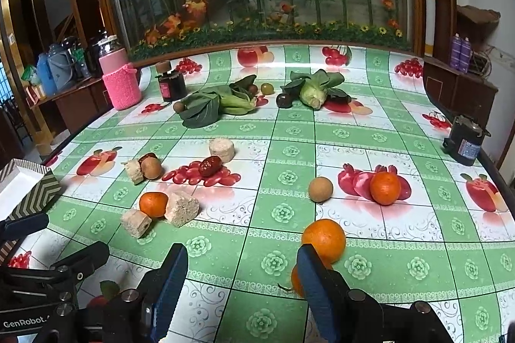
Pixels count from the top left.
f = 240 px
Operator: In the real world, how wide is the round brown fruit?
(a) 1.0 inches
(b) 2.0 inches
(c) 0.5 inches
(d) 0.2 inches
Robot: a
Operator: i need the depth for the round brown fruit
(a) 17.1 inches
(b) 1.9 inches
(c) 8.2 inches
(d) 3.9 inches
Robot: c
